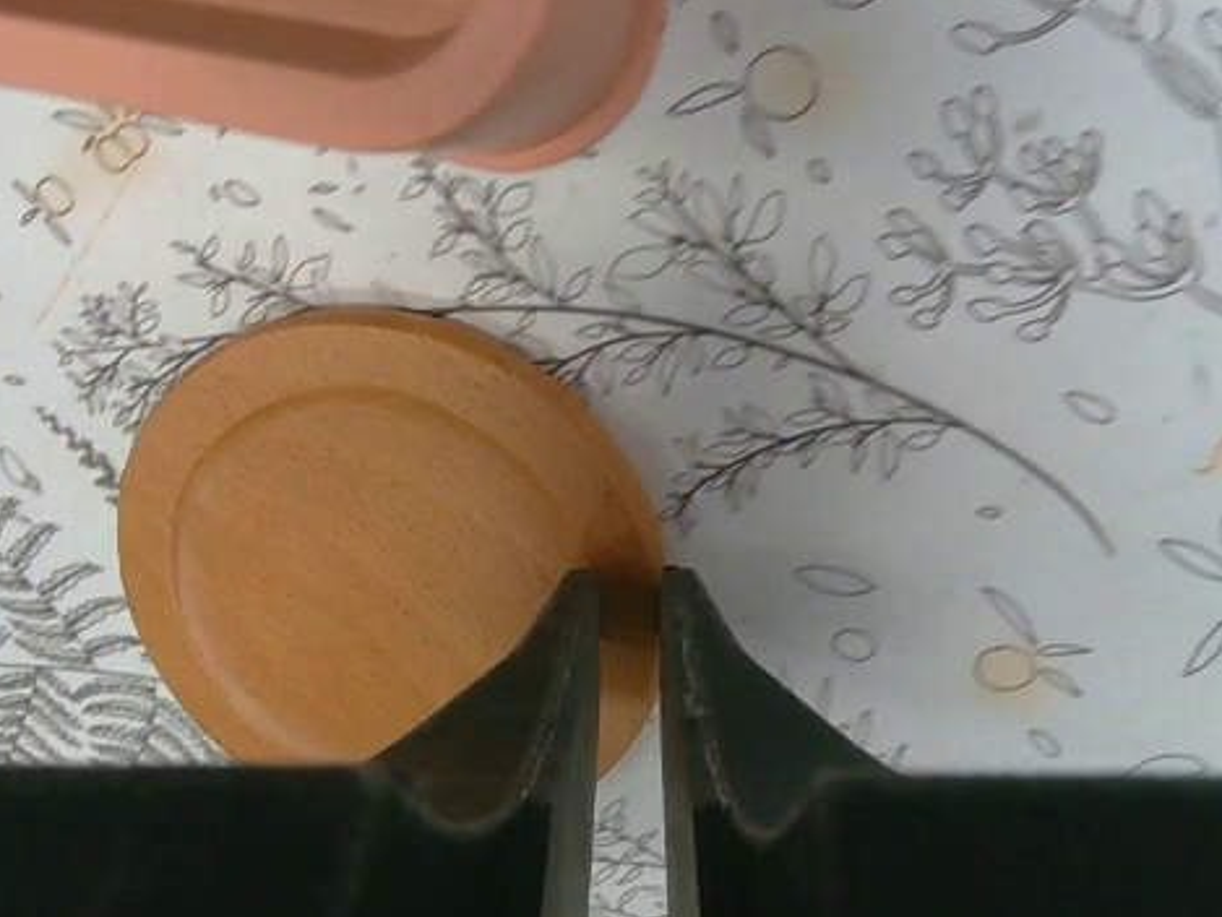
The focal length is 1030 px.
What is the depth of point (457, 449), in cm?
14.7
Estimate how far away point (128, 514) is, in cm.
16.0
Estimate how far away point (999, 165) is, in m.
0.128
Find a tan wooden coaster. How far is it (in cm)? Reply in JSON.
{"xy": [360, 498], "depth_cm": 15.3}
